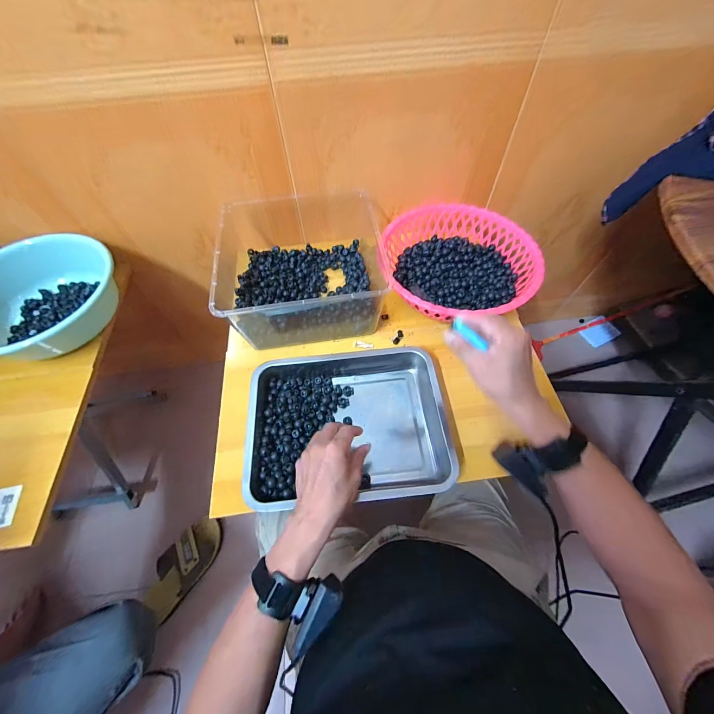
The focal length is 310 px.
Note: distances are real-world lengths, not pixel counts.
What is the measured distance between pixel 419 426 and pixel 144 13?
722 mm

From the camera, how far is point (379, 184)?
2.228ft

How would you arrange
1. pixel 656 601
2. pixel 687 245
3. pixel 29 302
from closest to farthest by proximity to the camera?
pixel 656 601
pixel 687 245
pixel 29 302

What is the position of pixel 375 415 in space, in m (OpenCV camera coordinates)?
(0.032, 0.103, 0.541)

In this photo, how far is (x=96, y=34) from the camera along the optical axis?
17.36 inches

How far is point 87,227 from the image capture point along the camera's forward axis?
677mm

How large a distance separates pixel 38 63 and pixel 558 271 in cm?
138.5

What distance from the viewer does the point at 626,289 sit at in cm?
117.0

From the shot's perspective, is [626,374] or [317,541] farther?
[626,374]

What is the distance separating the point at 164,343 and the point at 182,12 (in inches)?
33.97

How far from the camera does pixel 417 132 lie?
0.605 m

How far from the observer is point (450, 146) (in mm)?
630

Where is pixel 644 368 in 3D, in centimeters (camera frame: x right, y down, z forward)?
(109.1, 4.2, 117.6)

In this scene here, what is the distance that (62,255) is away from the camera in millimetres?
676

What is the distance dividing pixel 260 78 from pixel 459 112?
0.359m

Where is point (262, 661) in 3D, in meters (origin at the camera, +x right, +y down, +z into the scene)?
(-0.093, 0.299, 0.304)

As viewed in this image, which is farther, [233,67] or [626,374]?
[626,374]

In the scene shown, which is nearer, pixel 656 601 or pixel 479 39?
pixel 656 601

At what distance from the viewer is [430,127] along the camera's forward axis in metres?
0.601

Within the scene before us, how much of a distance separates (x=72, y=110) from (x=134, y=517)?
0.980m

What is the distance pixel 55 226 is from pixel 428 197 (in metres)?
0.826

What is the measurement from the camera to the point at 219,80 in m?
0.494

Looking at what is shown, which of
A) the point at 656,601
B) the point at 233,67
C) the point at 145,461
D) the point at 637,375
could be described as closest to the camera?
the point at 656,601
